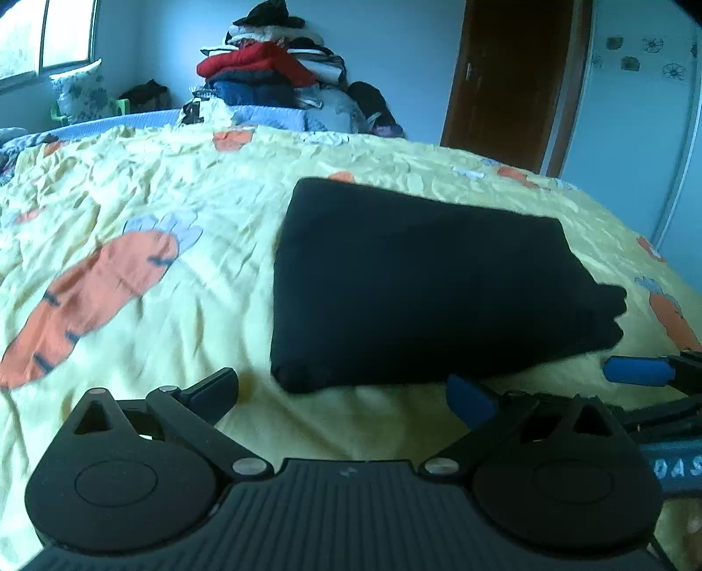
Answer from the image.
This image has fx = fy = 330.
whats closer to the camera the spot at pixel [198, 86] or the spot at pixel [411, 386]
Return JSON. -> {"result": "spot at pixel [411, 386]"}
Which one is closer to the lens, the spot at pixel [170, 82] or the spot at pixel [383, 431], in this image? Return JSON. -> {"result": "spot at pixel [383, 431]"}
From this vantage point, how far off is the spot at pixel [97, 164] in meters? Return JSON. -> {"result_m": 0.418}
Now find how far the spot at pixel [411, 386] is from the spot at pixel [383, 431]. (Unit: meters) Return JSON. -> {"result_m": 0.033}
